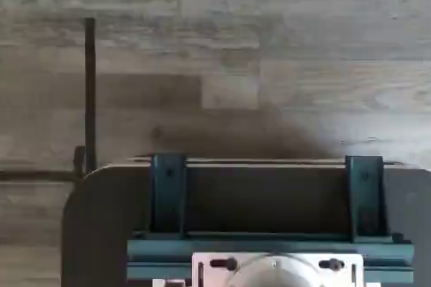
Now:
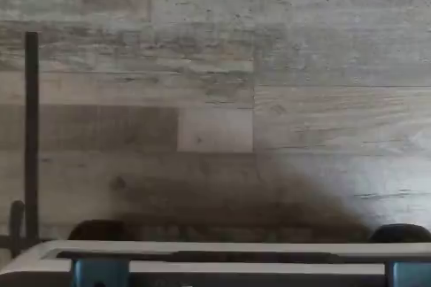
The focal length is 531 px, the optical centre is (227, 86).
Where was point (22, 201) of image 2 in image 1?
[84, 146]
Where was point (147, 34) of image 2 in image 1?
[178, 20]
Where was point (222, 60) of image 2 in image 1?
[235, 39]
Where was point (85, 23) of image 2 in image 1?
[130, 11]
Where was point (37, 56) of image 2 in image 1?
[94, 36]
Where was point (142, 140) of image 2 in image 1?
[174, 100]
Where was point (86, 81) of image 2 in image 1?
[131, 55]
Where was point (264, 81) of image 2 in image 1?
[267, 55]
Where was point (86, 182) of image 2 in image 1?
[131, 131]
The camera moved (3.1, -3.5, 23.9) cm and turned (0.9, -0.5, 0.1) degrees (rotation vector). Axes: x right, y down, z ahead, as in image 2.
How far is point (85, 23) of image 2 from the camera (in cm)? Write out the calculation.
In image 1: (130, 11)
Lens distortion: small
Corrected for the turn = (130, 11) rotated by (-0.9, 0.5, -0.1) degrees = (135, 20)
Parallax in x = 135 - 85 = 50 px
Pixels from centre = 135 - 227 = -92 px
Depth = (focal length · move right - pixels from centre · move ahead) / parallax = (531 · 3.1 - (-92) · 23.9) / 50 = (1646.1 - (-2198.8)) / 50 = 3844.9 / 50 = 76.9 cm
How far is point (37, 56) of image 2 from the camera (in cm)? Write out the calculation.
In image 1: (94, 36)
Lens distortion: small
Corrected for the turn = (94, 36) rotated by (-0.9, 0.5, -0.1) degrees = (99, 45)
Parallax in x = 99 - 37 = 62 px
Pixels from centre = 99 - 227 = -128 px
Depth = (focal length · move right - pixels from centre · move ahead) / parallax = (531 · 3.1 - (-128) · 23.9) / 62 = (1646.1 - (-3059.2)) / 62 = 4705.3 / 62 = 75.9 cm
